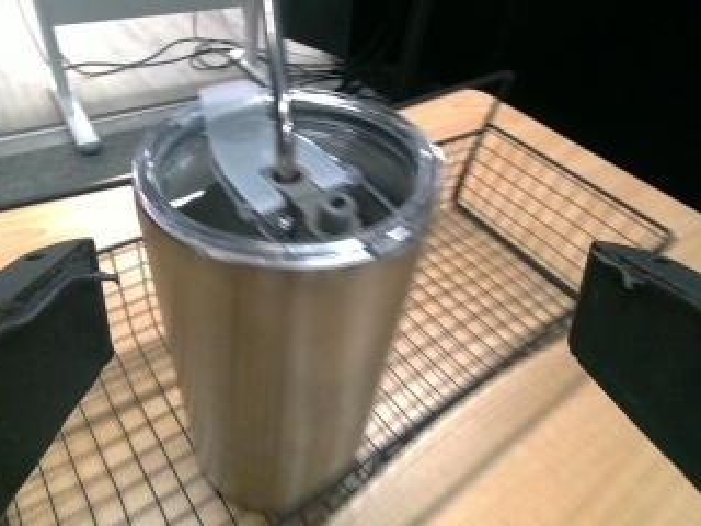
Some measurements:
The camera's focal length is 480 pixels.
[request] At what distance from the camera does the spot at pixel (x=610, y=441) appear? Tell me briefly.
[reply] The spot at pixel (x=610, y=441) sits about 11.0 inches away.
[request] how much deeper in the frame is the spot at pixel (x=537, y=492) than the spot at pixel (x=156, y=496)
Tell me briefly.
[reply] 1.4 inches behind.
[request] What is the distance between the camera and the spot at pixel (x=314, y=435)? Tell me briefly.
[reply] Close to 6.8 inches.
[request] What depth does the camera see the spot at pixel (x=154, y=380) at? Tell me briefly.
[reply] 10.1 inches from the camera.
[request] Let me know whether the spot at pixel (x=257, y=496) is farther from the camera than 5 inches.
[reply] yep
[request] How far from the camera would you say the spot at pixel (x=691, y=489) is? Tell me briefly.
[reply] The spot at pixel (x=691, y=489) sits about 10.5 inches away.
